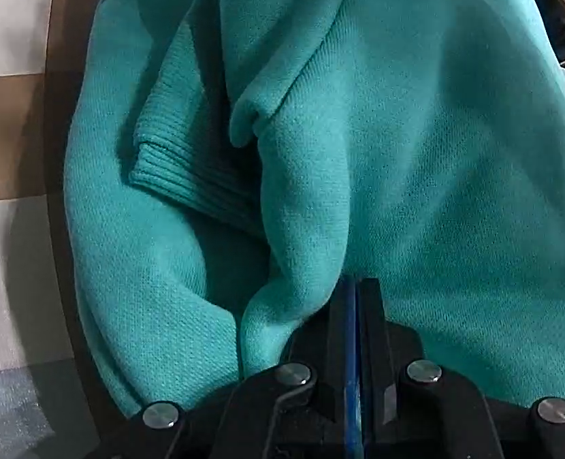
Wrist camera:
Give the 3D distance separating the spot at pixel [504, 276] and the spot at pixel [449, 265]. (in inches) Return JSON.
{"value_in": 0.7}

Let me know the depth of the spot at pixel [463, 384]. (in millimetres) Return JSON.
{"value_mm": 72}

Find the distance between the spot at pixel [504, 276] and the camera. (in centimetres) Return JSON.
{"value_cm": 10.8}

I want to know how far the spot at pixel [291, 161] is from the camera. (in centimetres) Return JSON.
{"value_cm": 10.3}

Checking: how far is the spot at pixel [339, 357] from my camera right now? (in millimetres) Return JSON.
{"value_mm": 87}

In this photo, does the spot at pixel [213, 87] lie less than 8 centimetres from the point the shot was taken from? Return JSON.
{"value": false}

